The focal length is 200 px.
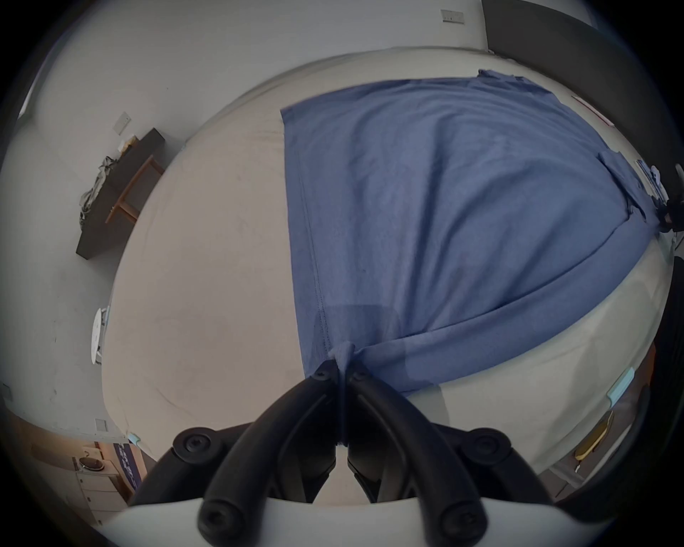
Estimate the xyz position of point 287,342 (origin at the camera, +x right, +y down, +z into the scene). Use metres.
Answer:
(-0.039, 0.048, 0.134)

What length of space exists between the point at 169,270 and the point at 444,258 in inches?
13.20

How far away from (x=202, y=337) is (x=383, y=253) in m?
0.18

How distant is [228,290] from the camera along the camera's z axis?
17.1cm

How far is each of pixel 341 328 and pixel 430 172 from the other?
14.5 centimetres

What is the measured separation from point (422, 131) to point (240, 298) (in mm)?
255

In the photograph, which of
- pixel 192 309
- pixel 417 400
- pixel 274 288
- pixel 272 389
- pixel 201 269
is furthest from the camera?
pixel 201 269

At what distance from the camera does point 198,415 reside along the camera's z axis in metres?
0.13

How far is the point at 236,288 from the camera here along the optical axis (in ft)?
0.55

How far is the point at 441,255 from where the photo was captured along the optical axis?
0.12 meters

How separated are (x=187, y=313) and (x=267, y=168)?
0.21m

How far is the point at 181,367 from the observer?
0.15 metres

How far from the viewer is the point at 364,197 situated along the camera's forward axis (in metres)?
0.16

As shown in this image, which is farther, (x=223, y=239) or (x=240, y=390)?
(x=223, y=239)

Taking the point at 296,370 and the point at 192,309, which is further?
the point at 192,309

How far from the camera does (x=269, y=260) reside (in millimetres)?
170

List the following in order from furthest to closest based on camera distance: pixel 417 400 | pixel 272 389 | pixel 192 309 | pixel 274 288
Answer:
1. pixel 192 309
2. pixel 274 288
3. pixel 272 389
4. pixel 417 400

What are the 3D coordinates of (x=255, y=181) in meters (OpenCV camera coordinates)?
(-0.115, -0.123, 0.236)

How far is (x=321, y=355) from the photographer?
120 millimetres

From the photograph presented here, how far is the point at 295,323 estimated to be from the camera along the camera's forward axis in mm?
138

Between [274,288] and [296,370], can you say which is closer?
[296,370]

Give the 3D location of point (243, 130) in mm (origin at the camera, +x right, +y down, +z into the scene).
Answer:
(-245, -358, 382)

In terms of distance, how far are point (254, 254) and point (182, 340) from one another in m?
0.13
